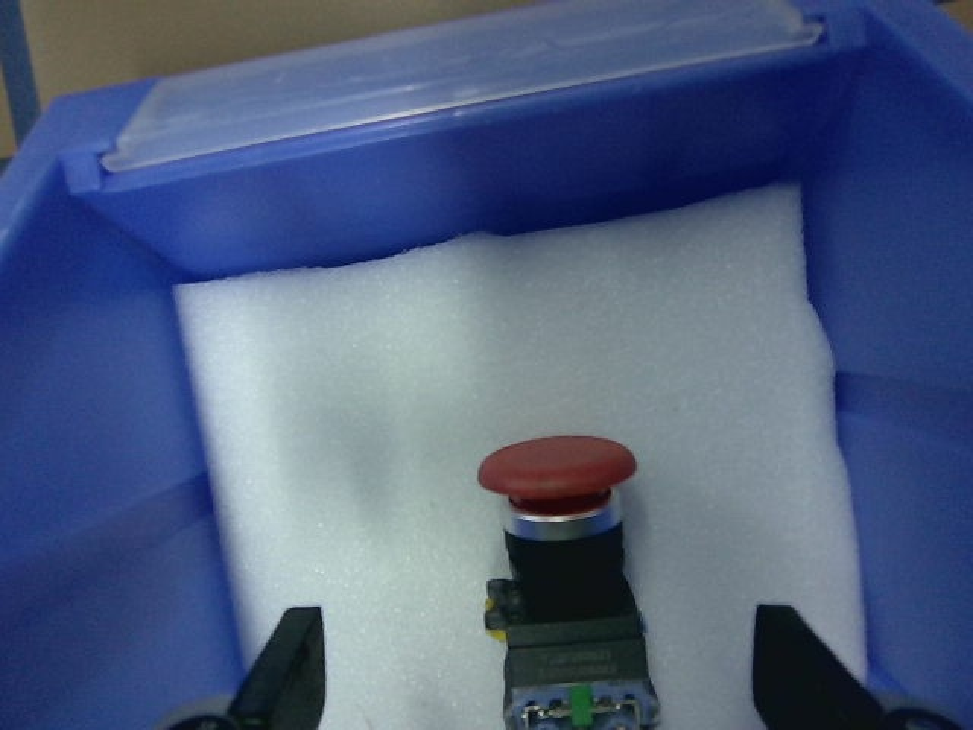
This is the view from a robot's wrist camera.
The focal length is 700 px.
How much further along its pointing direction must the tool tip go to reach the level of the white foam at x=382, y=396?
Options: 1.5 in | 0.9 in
1.5 in
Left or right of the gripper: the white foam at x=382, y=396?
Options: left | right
left
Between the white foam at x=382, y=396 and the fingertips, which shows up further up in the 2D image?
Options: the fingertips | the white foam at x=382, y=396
the white foam at x=382, y=396
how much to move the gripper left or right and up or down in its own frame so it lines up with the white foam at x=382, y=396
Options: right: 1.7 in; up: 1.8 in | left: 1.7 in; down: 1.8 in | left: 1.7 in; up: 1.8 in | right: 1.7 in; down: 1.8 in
left: 1.7 in; up: 1.8 in
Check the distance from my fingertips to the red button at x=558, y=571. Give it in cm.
1.2 cm
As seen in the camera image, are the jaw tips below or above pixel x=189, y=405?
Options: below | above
below
